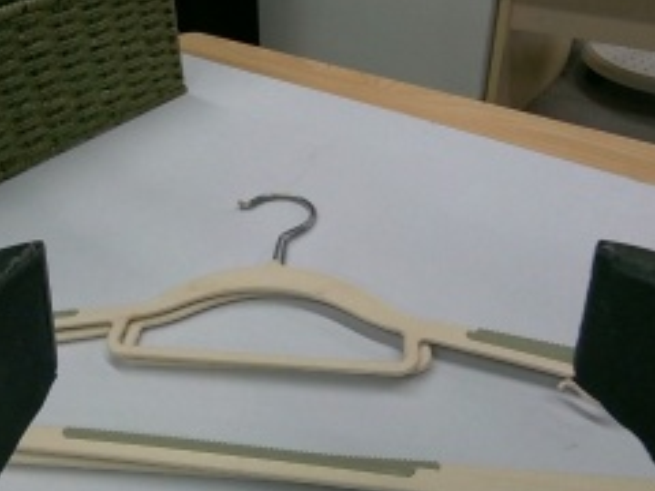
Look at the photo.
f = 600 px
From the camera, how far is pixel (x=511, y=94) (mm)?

1664 mm

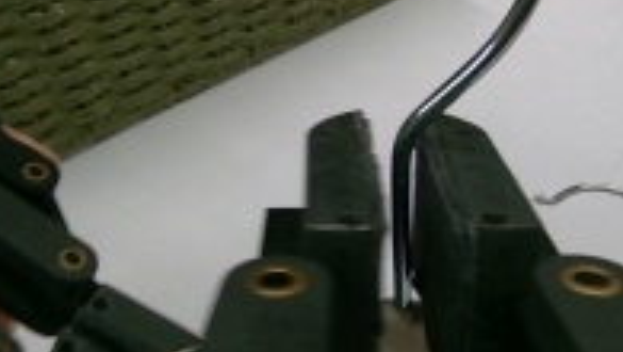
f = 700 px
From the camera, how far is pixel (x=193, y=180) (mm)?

329 mm

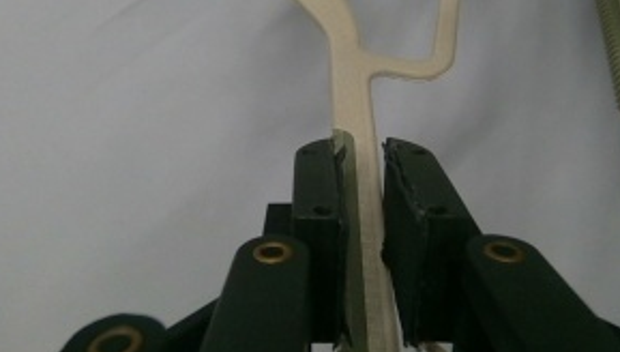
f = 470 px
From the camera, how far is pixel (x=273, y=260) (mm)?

71 mm

